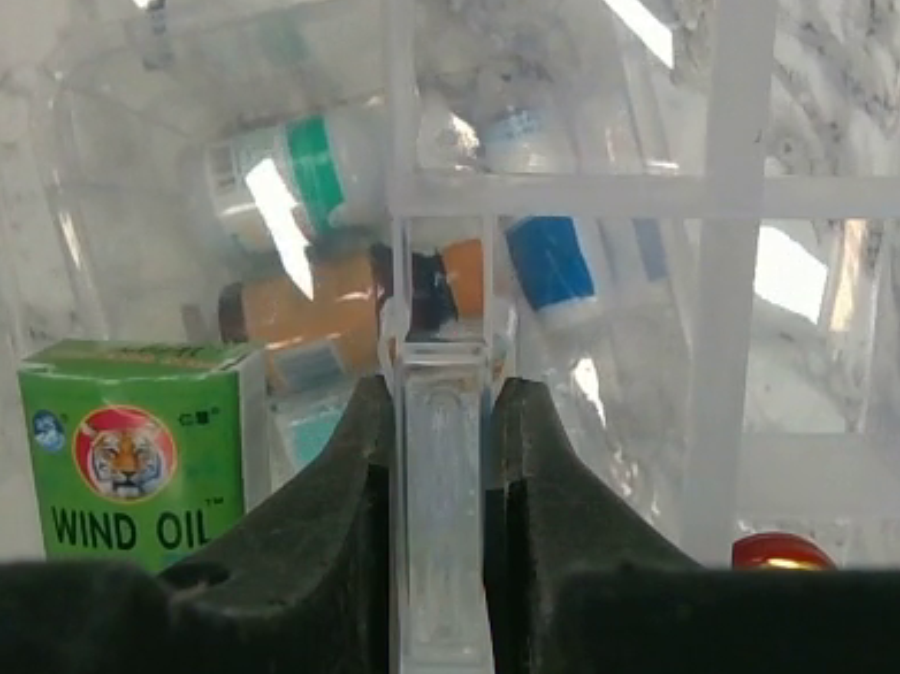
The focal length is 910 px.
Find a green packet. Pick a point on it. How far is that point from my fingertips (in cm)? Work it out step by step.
Where the fingertips would meet: pixel (457, 391), depth ≈ 14.9 cm
Green packet: pixel (150, 435), depth ≈ 13.2 cm
Forward = object depth − fingertip depth = 13.2 − 14.9 = -1.7 cm
Right of the fingertips ≈ -4.4 cm
Down from the fingertips ≈ 0.5 cm
Total distance = √(forward² + right² + down²) = √((-1.7)² + (-4.4)² + 0.5²) = 4.7 cm
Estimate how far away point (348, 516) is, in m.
0.09
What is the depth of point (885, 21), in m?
0.37
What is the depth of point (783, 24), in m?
0.37
